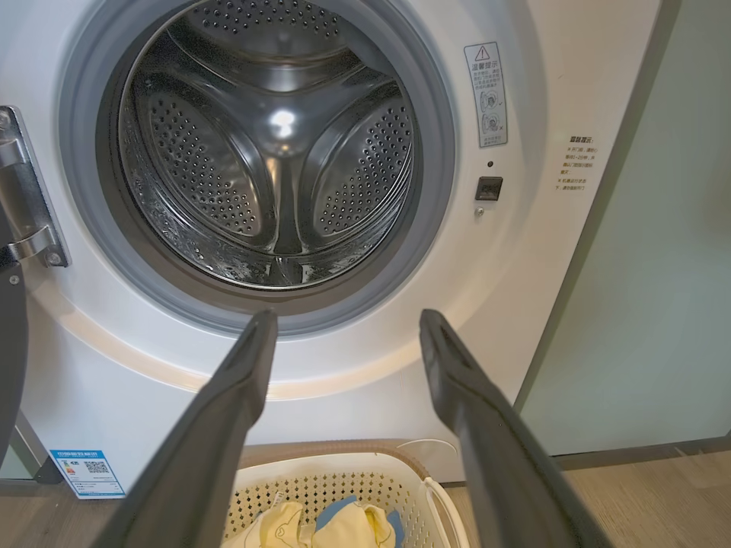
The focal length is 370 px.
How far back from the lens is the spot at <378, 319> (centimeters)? Roughly 40.1 cm
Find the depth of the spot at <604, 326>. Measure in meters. Roughly 0.422 m
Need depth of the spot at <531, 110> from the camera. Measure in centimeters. Roughly 29.0 cm
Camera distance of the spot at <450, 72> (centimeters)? Roughly 27.6 cm
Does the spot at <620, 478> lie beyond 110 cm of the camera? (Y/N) N
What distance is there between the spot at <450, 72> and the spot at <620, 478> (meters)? Roughly 0.698 m
